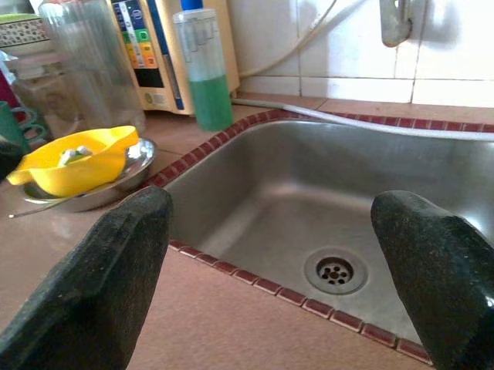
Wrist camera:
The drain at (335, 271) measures 0.08m across.
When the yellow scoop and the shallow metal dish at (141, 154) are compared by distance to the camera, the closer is the yellow scoop.
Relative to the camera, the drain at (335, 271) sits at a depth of 0.44m.
